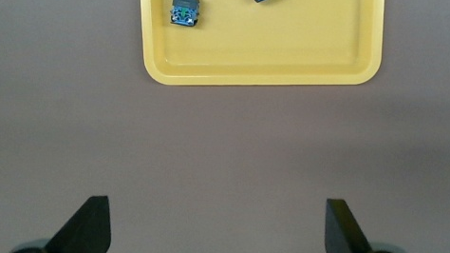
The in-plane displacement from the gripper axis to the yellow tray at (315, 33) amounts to 5 inches to the right and 3 inches up.
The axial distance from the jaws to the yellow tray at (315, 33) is 15 inches.
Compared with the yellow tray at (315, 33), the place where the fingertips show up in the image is lower.
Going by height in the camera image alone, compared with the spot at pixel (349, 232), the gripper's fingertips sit higher.
